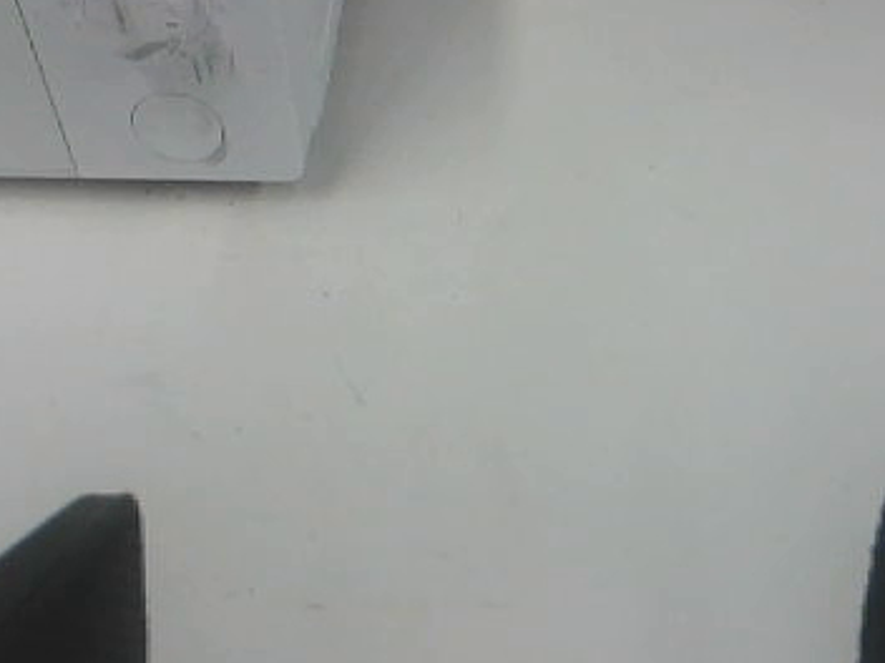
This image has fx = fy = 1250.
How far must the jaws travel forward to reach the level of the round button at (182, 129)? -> 38.1 cm.
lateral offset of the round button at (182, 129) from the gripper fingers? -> Left by 12.0 cm.
